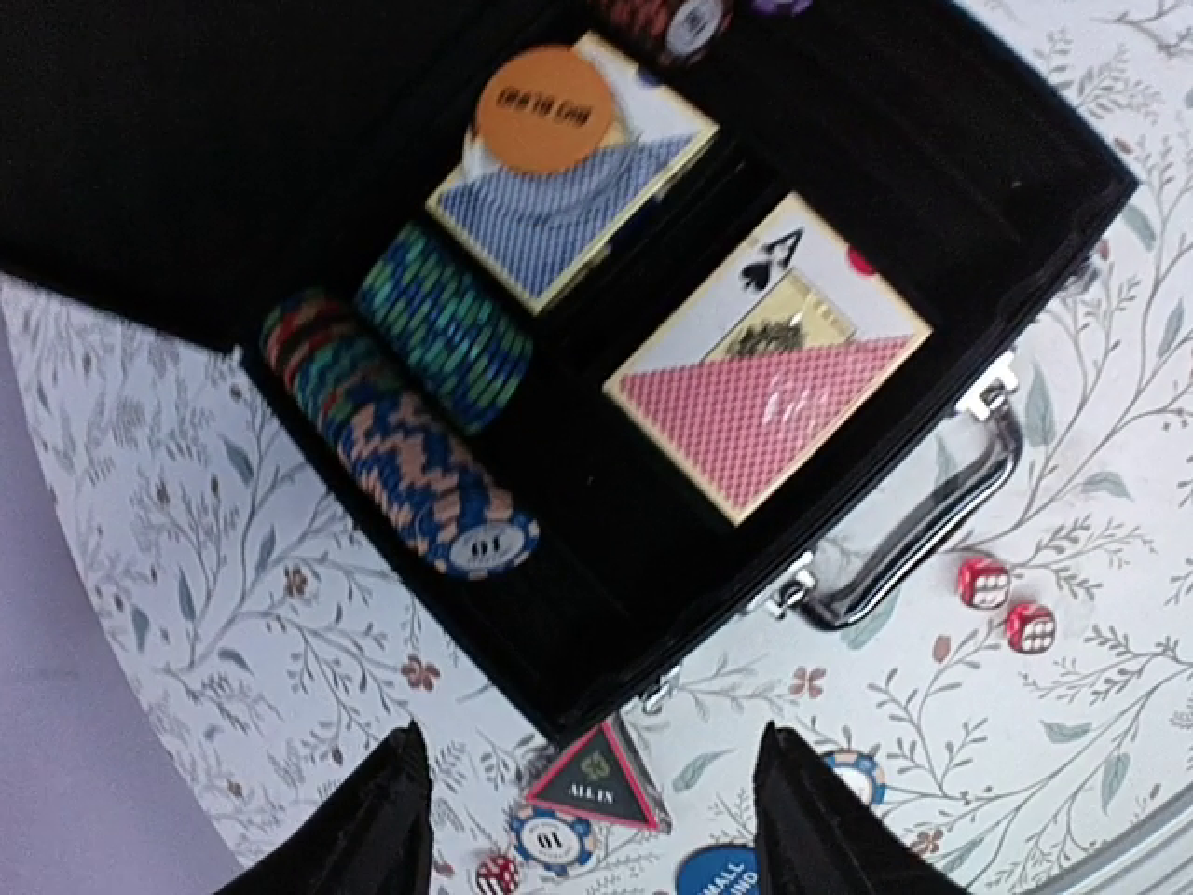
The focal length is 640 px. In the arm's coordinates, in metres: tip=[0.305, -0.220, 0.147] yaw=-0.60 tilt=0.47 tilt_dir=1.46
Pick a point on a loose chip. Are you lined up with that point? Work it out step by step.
Loose chip: pixel (554, 845)
Spot straight below the gripper: (674, 580)
Offset right in the picture ≈ -0.051 m
Offset up in the picture ≈ -0.137 m
Picture right, in the arm's axes = (cos(yaw), sin(yaw)) = (cos(-0.60), sin(-0.60)) = (0.825, -0.565)
Picture up, in the arm's axes = (-sin(yaw), cos(yaw)) = (0.565, 0.825)
Move = offset right · picture right + offset up · picture up = -0.051 · (0.825, -0.565) + (-0.137) · (0.565, 0.825) = (-0.119, -0.084) m
Goal = tip + move = (0.305, -0.220) + (-0.119, -0.084) = (0.186, -0.304) m
Distance to move = √((-0.119)² + (-0.084)²) = 0.146 m
Lined up (within 0.02 m)? 0.146 ≥ 0.02, so no
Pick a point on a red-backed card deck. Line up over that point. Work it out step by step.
Red-backed card deck: pixel (765, 383)
Spot straight below the gripper: (674, 580)
Offset right in the picture ≈ 0.029 m
Offset up in the picture ≈ 0.066 m
Picture right, in the arm's axes = (cos(yaw), sin(yaw)) = (cos(-0.60), sin(-0.60)) = (0.825, -0.565)
Picture up, in the arm's axes = (-sin(yaw), cos(yaw)) = (0.565, 0.825)
Move = offset right · picture right + offset up · picture up = 0.029 · (0.825, -0.565) + 0.066 · (0.565, 0.825) = (0.061, 0.038) m
Goal = tip + move = (0.305, -0.220) + (0.061, 0.038) = (0.366, -0.182) m
Distance to move = √(0.061² + 0.038²) = 0.072 m
Lined up before the move (within 0.02 m)? 0.072 ≥ 0.02, so no
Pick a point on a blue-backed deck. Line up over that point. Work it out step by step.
Blue-backed deck: pixel (562, 196)
Spot straight below the gripper: (674, 580)
Offset right in the picture ≈ -0.037 m
Offset up in the picture ≈ 0.130 m
Picture right, in the arm's axes = (cos(yaw), sin(yaw)) = (cos(-0.60), sin(-0.60)) = (0.825, -0.565)
Picture up, in the arm's axes = (-sin(yaw), cos(yaw)) = (0.565, 0.825)
Move = offset right · picture right + offset up · picture up = -0.037 · (0.825, -0.565) + 0.130 · (0.565, 0.825) = (0.043, 0.128) m
Goal = tip + move = (0.305, -0.220) + (0.043, 0.128) = (0.348, -0.092) m
Distance to move = √(0.043² + 0.128²) = 0.135 m
Lined up before the move (within 0.02 m)? 0.135 ≥ 0.02, so no
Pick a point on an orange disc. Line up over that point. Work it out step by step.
Orange disc: pixel (545, 112)
Spot straight below the gripper: (674, 580)
Offset right in the picture ≈ -0.041 m
Offset up in the picture ≈ 0.159 m
Picture right, in the arm's axes = (cos(yaw), sin(yaw)) = (cos(-0.60), sin(-0.60)) = (0.825, -0.565)
Picture up, in the arm's axes = (-sin(yaw), cos(yaw)) = (0.565, 0.825)
Move = offset right · picture right + offset up · picture up = -0.041 · (0.825, -0.565) + 0.159 · (0.565, 0.825) = (0.056, 0.154) m
Goal = tip + move = (0.305, -0.220) + (0.056, 0.154) = (0.361, -0.066) m
Distance to move = √(0.056² + 0.154²) = 0.164 m
Lined up before the move (within 0.02 m)? 0.164 ≥ 0.02, so no
